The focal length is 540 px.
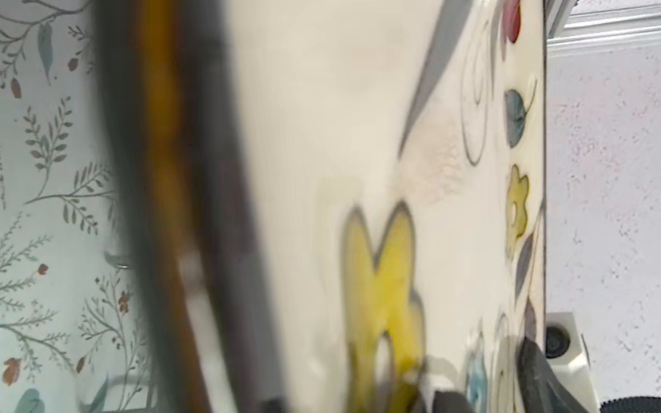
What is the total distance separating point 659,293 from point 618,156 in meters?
0.18

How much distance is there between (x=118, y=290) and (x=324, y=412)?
32.1 centimetres

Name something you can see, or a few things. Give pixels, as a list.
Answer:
- flower-painted plate (325,96)

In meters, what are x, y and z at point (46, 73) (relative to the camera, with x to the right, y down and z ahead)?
(-0.159, -0.073, 0.317)

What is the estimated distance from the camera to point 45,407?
1.032 ft

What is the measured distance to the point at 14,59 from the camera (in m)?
0.29

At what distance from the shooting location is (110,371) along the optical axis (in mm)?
371

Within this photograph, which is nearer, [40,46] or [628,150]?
[40,46]

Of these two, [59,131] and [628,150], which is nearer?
[59,131]

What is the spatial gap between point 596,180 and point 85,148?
0.66 m

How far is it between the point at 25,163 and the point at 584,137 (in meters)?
0.70

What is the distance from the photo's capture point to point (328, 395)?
0.09 metres

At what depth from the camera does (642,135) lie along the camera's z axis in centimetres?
73.1

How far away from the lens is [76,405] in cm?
33.9

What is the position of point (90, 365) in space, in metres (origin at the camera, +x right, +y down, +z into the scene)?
(-0.138, 0.083, 0.351)

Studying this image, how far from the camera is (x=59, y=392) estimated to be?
32.5 centimetres

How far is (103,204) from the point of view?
365 mm
